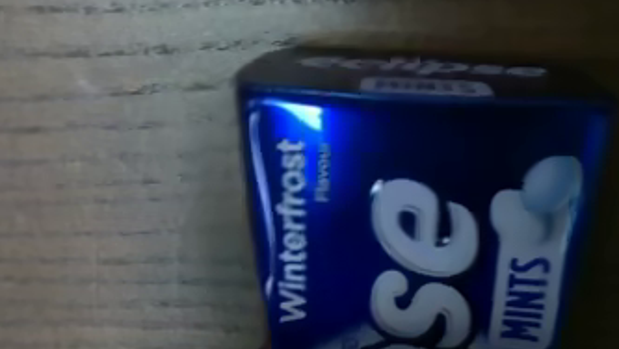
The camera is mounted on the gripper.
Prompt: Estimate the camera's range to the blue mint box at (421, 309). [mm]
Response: 64 millimetres

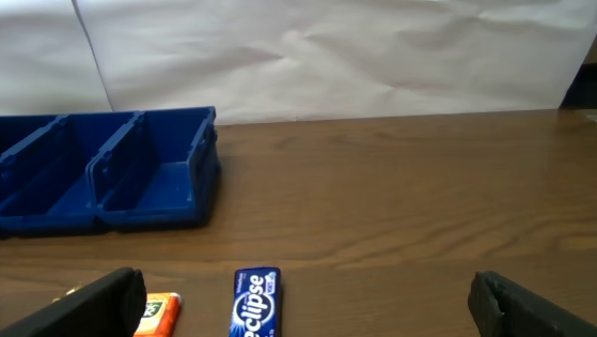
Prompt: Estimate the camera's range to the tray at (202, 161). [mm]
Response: 390 millimetres

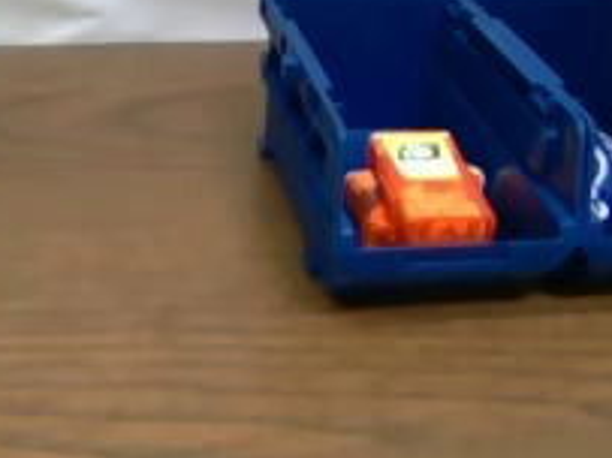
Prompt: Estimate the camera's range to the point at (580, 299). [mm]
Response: 427 millimetres

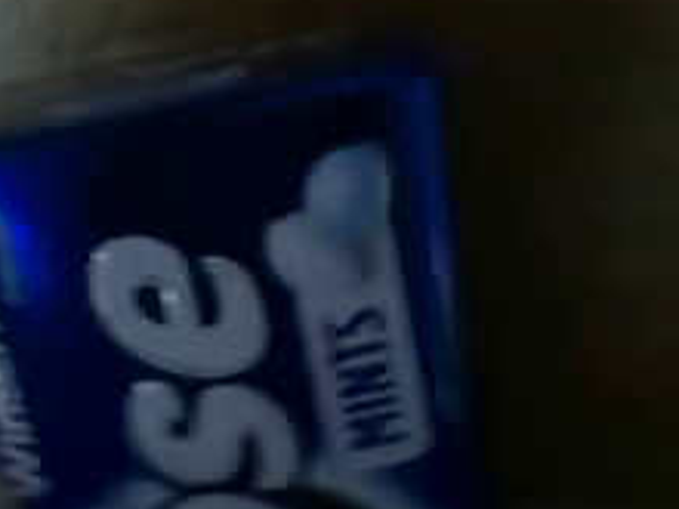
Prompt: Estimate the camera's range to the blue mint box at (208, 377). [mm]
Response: 72 millimetres

